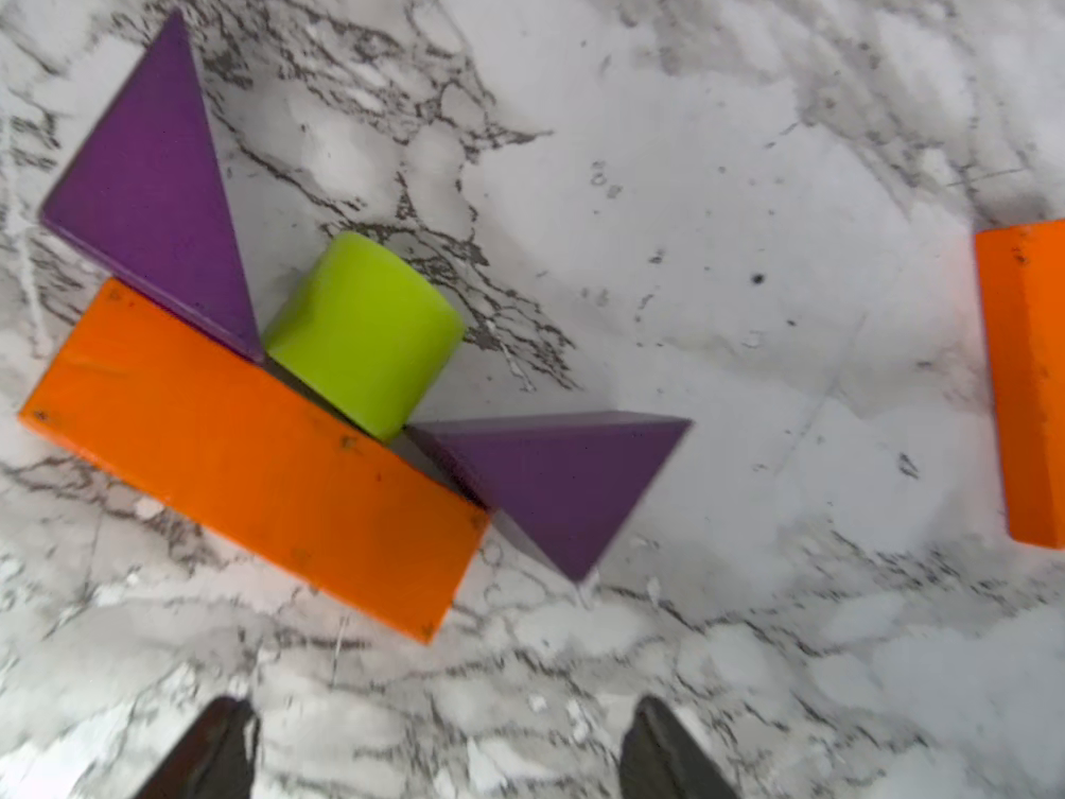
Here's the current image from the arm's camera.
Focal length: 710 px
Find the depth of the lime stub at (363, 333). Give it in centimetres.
14.3
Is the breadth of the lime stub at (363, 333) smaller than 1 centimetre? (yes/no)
no
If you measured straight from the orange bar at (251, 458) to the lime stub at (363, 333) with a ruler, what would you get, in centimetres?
3.1
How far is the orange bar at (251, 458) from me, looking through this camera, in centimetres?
13.8
